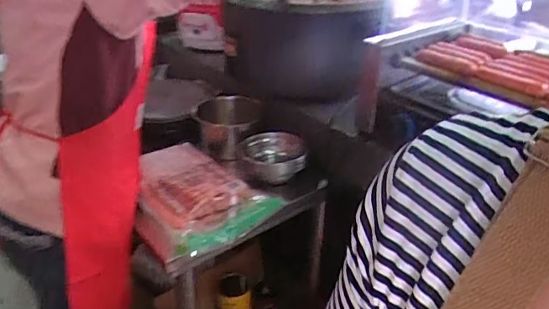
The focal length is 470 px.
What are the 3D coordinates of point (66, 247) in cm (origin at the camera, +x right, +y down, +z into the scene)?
(-38.3, 17.1, 87.2)

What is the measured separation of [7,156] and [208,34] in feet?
2.643

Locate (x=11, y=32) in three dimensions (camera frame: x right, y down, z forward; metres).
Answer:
(-0.488, -0.226, 0.877)

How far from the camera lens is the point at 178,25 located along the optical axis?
1.435m

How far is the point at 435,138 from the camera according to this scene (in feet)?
0.860

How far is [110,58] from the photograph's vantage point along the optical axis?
873 mm

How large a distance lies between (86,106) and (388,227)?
32.68 inches

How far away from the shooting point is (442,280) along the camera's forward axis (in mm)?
236

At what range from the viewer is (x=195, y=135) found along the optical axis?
1.201m

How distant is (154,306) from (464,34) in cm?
103.1

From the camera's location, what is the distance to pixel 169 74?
1.487 m

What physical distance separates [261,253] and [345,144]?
47.8 cm

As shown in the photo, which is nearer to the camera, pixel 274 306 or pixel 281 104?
pixel 281 104

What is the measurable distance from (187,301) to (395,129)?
0.725 m

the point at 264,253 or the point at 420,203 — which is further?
the point at 264,253

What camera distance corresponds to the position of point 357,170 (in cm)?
110.7

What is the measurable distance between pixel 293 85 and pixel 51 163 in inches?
24.18

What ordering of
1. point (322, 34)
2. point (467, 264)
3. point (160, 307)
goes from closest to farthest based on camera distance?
point (467, 264)
point (322, 34)
point (160, 307)

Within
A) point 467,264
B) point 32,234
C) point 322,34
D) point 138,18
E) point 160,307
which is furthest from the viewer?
point 160,307

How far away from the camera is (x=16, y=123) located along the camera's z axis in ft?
2.856

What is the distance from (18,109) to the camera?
89.4 centimetres

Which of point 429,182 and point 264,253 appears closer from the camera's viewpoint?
point 429,182

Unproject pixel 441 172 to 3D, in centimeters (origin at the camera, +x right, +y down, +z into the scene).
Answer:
(8.7, 0.9, 24.6)
